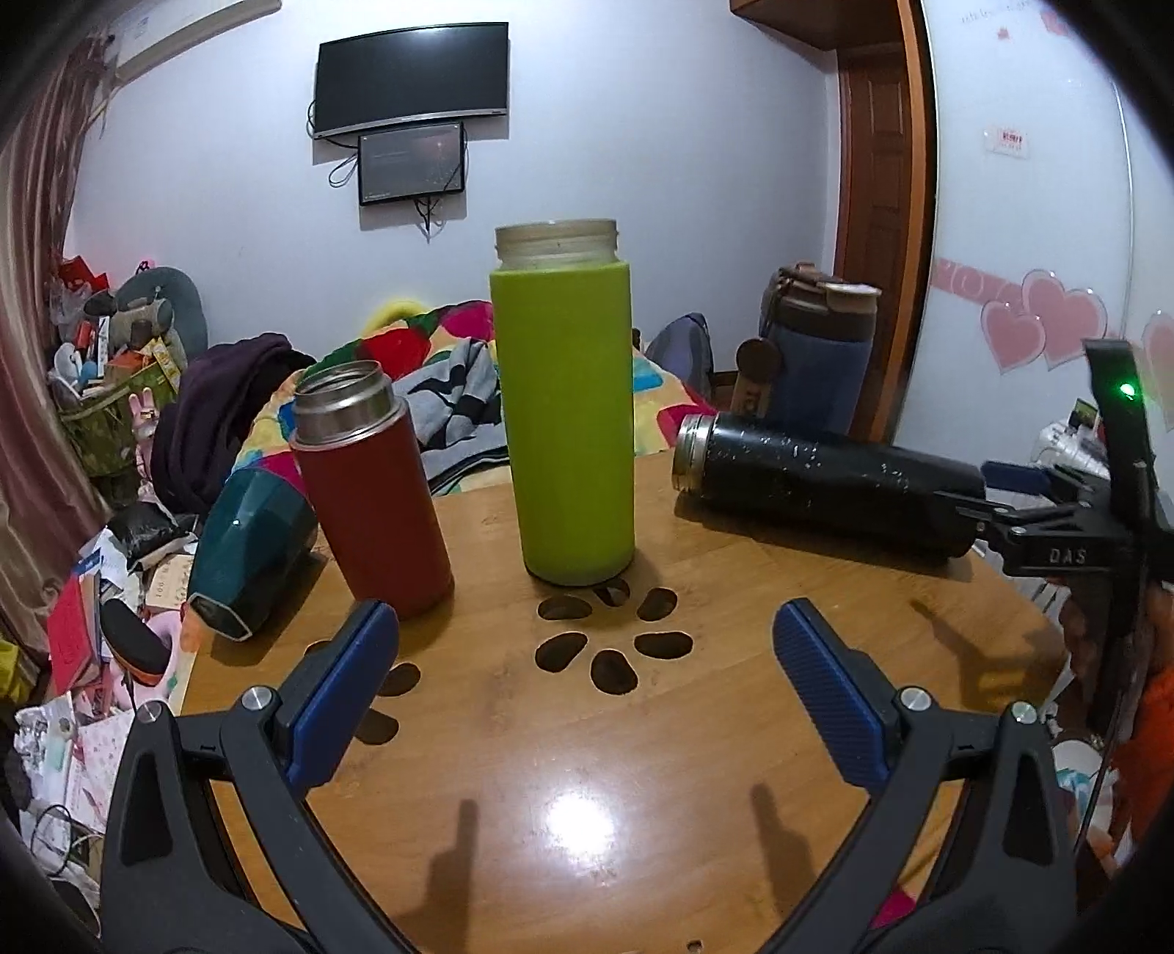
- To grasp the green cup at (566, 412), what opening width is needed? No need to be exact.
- About 6 cm.
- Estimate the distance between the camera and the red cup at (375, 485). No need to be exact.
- About 18 cm.
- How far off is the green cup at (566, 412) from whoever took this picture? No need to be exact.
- About 19 cm.
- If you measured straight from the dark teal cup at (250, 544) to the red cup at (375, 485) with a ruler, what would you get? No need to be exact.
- About 10 cm.
